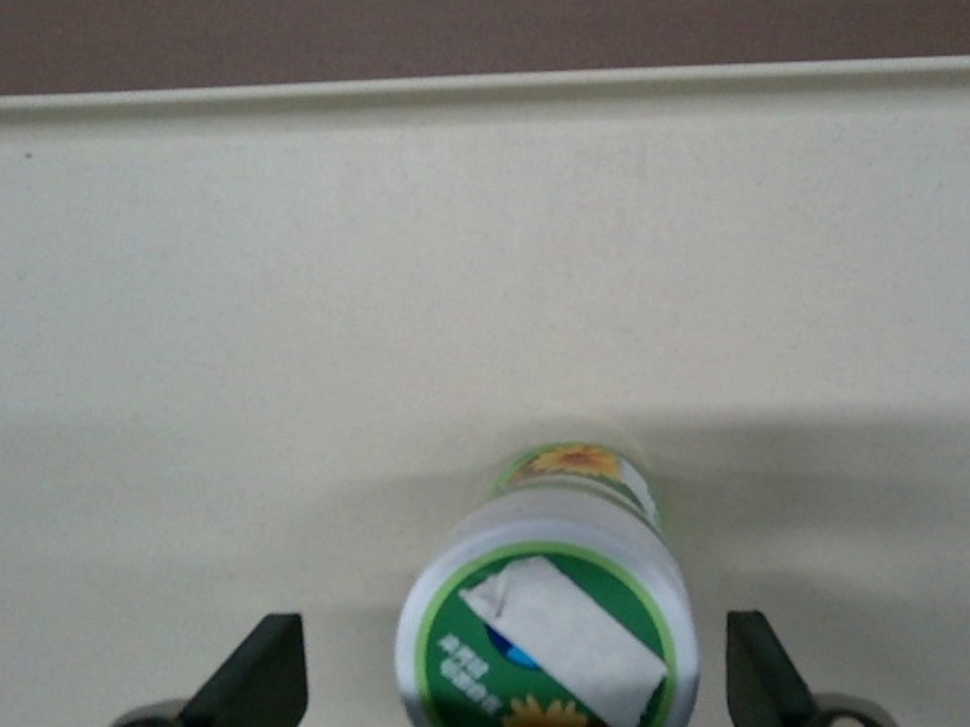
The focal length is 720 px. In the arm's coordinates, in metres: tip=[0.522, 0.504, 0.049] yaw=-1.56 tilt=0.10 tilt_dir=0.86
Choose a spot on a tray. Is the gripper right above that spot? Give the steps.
Tray: at (271, 319)
Where the gripper would land: (519, 618)
Gap right in the image ≈ -0.081 m
Gap up in the image ≈ 0.067 m
Image right, in the arm's axes = (cos(yaw), sin(yaw)) = (cos(-1.56), sin(-1.56)) = (0.011, -1.000)
Image up, in the arm's axes = (-sin(yaw), cos(yaw)) = (1.000, 0.011)
Move = gap right · image right + gap up · image up = -0.081 · (0.011, -1.000) + 0.067 · (1.000, 0.011) = (0.066, 0.082) m
New position = tip + move = (0.522, 0.504) + (0.066, 0.082) = (0.588, 0.586) m
Length of the move = √(0.066² + 0.082²) = 0.105 m
Lined up (within 0.02 m)? 0.105 ≥ 0.02, so no
